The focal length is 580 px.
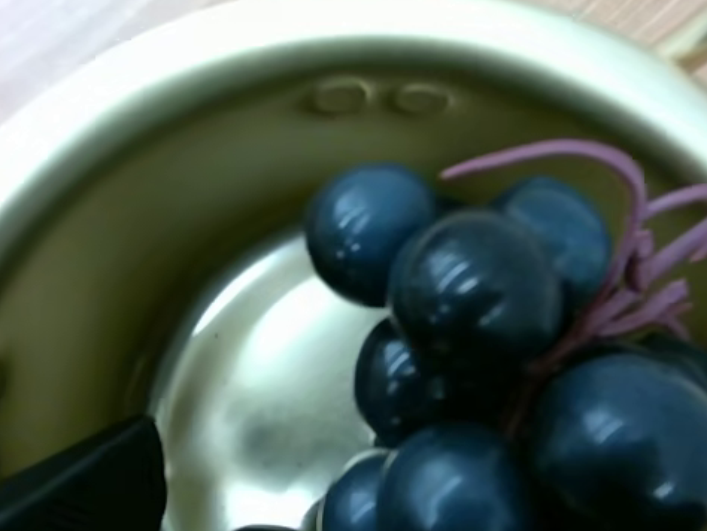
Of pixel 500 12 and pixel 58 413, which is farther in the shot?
pixel 58 413

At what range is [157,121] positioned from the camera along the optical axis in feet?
0.313

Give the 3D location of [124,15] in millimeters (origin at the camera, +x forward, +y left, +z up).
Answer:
(170, 65, 71)

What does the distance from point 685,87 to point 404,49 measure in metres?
0.042

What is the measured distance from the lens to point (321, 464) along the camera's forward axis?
0.147 m

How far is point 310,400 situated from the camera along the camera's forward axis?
14.9cm

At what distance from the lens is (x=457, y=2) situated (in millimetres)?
87

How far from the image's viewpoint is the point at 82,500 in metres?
0.086

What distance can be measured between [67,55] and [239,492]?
0.427ft

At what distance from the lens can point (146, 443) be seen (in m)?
0.105

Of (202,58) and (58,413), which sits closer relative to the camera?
(202,58)

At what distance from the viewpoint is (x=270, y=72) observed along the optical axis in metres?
0.093

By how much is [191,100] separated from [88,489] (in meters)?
0.062

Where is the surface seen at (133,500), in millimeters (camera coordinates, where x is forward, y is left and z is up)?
(100, 38, -41)

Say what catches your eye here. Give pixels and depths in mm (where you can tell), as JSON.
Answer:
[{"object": "gold pot", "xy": [84, 220], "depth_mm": 104}, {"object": "grapes", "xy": [495, 388]}]

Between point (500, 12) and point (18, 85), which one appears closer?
point (500, 12)

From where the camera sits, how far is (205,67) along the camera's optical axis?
92 millimetres

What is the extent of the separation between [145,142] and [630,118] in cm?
7.6
